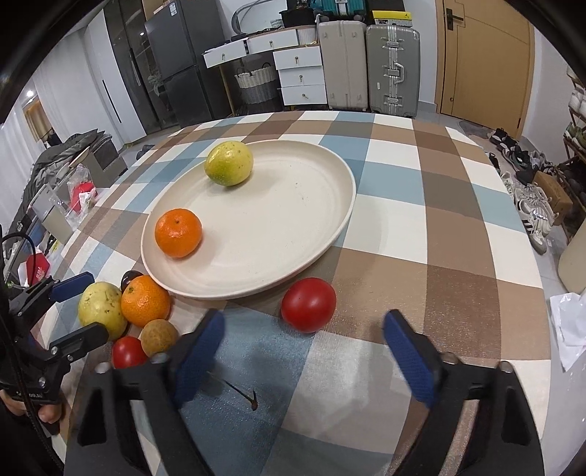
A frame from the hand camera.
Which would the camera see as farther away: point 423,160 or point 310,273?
Point 423,160, by depth.
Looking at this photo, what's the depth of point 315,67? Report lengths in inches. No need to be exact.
Approximately 45 in.
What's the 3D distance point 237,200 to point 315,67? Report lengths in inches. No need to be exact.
Around 60 in.
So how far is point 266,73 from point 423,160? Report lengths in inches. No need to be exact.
The distance is about 67 in.
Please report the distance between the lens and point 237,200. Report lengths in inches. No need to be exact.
8 in or so.
